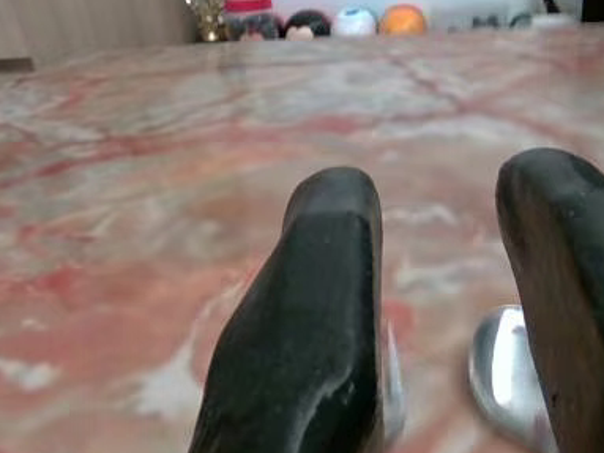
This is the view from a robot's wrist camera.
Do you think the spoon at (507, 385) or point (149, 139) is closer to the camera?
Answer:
the spoon at (507, 385)
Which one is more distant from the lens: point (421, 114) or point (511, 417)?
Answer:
point (421, 114)
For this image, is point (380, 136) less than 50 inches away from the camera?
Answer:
yes
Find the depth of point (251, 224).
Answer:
16.0 inches
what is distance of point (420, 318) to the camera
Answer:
11.8 inches
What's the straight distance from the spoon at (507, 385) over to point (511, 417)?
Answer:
0.5 inches
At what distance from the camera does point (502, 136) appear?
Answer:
19.2 inches
